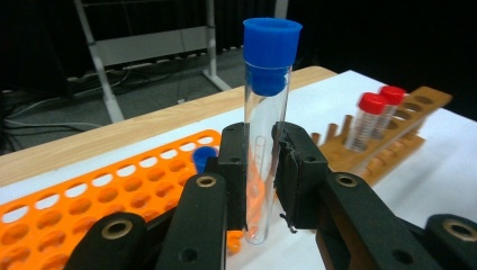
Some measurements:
### What's the red cap at [372, 102]'s width in centimetres? Tell me briefly.
Maybe 1.7 centimetres.

### Range to the blue-capped tube at [272, 34] in centimetres? Tell me briefly.
5.4 centimetres.

### What's the depth of the red cap at [372, 102] in this frame in centimetres? Answer in a sentence.
That's 19.7 centimetres.

